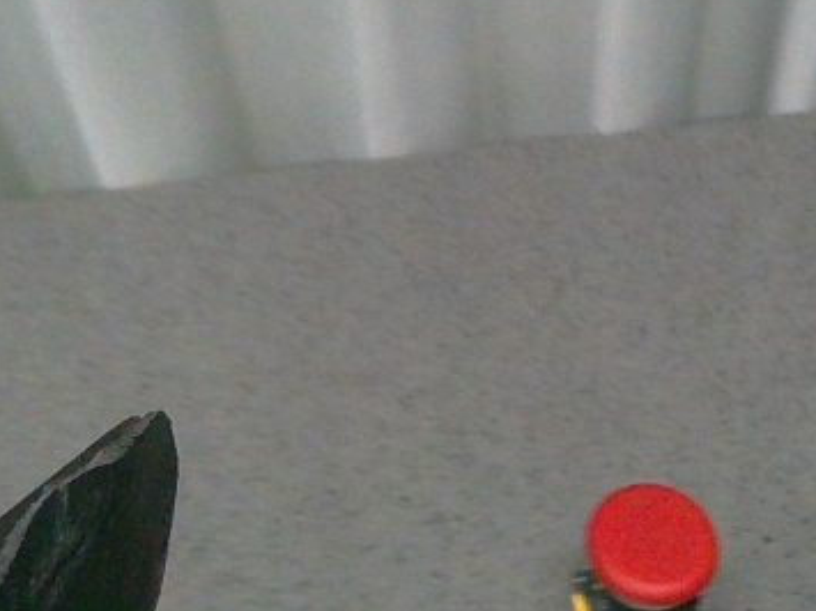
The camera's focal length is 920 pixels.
Expressed in the hand's own frame, the displacement to the red button is 4.7 centimetres right, 13.8 centimetres down and 10.6 centimetres forward.
